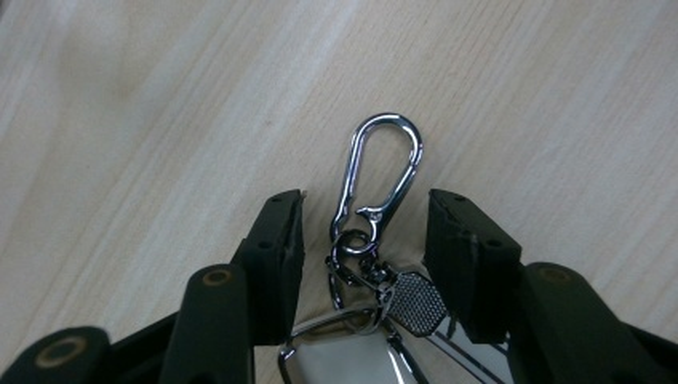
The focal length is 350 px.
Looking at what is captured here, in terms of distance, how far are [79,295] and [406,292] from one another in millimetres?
111

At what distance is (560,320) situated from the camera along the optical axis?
54 millimetres

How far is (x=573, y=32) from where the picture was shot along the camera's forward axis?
0.354 feet

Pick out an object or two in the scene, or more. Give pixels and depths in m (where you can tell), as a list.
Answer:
- small mesh tag (419, 303)
- silver carabiner keychain (382, 172): 0.112 m

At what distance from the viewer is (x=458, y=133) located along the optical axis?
0.110 metres

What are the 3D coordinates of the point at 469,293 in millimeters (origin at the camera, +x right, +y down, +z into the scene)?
(27, 21, 71)

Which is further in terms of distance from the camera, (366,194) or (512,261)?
(366,194)

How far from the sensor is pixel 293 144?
0.113 metres

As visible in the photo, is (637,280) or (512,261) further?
(637,280)

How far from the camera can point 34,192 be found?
0.387 ft

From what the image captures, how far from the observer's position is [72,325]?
0.119 meters

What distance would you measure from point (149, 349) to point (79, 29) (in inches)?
4.40

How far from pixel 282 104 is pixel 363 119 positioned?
0.088ft

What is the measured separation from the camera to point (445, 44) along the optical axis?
0.110 metres

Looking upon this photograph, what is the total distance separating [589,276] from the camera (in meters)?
0.110

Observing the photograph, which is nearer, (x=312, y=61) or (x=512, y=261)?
(x=512, y=261)

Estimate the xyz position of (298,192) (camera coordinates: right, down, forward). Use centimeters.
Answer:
(-1.3, 0.0, 11.0)

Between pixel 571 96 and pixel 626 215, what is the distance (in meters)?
0.041
